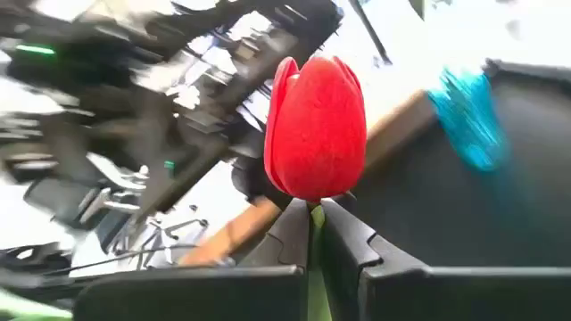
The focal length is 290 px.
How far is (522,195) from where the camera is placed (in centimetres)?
28.7

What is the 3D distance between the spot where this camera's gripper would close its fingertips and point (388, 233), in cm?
27.8

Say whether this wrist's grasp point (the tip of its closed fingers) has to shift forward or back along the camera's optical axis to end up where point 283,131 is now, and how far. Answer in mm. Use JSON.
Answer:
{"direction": "back", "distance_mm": 22}

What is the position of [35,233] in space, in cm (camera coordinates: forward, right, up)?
(251.6, -224.9, -63.6)

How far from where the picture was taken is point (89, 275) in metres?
0.41

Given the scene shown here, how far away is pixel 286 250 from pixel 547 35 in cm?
47.8

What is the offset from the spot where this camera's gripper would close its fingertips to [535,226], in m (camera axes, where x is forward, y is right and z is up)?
(0.155, 0.214, -0.042)

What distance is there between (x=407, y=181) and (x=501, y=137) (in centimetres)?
11.9

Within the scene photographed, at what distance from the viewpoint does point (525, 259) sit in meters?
0.25

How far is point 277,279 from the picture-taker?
35 millimetres

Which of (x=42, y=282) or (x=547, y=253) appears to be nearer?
(x=547, y=253)

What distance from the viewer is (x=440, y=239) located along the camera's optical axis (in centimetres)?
31.1

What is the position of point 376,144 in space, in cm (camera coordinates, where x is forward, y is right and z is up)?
(45.1, 13.2, 2.5)

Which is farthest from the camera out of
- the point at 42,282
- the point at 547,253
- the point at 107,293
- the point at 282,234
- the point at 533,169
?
the point at 42,282

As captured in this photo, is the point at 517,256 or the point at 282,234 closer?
the point at 282,234

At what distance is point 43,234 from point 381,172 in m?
3.23

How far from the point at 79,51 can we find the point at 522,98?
48.3 cm

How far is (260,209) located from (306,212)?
439 millimetres

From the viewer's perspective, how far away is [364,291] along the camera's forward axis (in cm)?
5.8

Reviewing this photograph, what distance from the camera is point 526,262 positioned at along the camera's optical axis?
0.25 metres

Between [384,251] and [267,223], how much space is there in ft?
1.41

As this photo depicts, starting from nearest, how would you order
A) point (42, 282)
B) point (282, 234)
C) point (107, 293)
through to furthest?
point (107, 293) → point (282, 234) → point (42, 282)

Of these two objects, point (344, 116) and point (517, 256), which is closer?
point (344, 116)

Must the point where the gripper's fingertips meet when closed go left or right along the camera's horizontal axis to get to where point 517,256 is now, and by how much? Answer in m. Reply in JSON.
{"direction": "right", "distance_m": 0.193}

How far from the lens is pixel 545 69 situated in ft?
1.16

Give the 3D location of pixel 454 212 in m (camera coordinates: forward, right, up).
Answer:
(0.319, 0.181, -0.058)

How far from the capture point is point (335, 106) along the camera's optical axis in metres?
0.08
